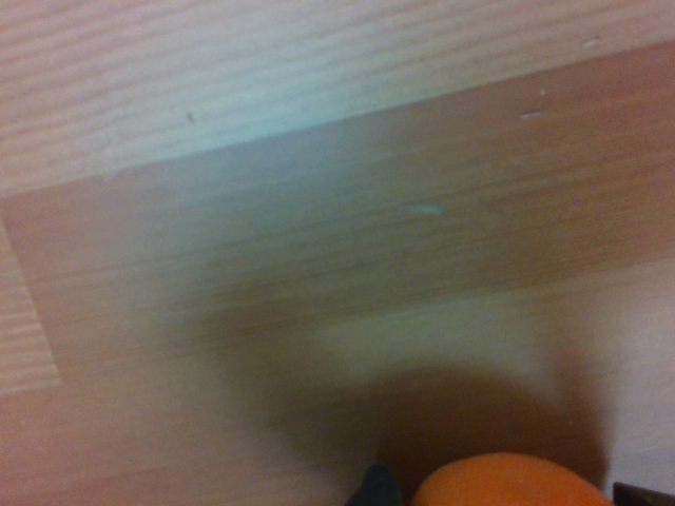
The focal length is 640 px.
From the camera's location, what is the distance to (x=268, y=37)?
110 millimetres

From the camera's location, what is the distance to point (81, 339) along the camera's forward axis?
4.86 inches

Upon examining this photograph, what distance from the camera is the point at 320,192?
11.6cm

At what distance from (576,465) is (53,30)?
0.414 ft

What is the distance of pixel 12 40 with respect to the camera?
111mm

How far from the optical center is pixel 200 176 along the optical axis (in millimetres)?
116

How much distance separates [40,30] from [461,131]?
0.075 m

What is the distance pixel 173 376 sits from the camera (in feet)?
0.410

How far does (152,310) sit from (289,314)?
0.086ft

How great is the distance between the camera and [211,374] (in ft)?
0.409

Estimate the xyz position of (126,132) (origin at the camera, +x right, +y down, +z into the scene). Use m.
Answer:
(-0.038, -0.022, 0.115)

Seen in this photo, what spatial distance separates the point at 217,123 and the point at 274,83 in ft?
0.041

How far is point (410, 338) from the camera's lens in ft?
0.402

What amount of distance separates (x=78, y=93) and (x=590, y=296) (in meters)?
0.100

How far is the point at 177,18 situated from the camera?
0.363ft

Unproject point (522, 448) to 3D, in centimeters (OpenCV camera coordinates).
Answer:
(3.6, 3.8, 12.6)

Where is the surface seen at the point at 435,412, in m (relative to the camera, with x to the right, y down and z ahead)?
(0.019, 0.031, 0.125)

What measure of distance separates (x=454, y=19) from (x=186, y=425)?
0.091m
